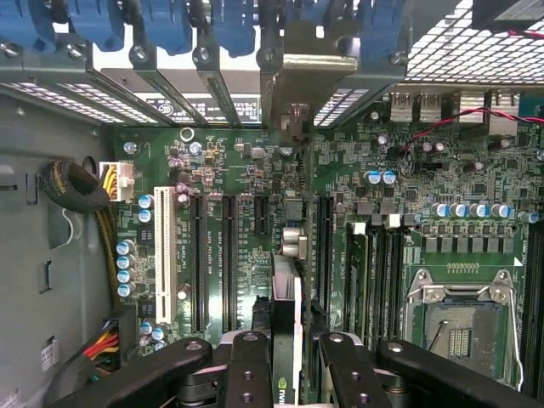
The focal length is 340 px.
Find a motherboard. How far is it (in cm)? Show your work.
Pixel: (406, 241)
Edge pixels: (117, 262), (529, 256)
Size in pixels = √((529 − 117)² + (262 − 256)²) = 412 px
Actual size ≈ 27.3 cm
Depth = focal length × actual size / size in pixels = 340 × 27.3 / 412 = 22.5 cm
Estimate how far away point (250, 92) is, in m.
0.137
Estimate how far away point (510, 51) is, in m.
0.135
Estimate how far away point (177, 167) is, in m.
0.214
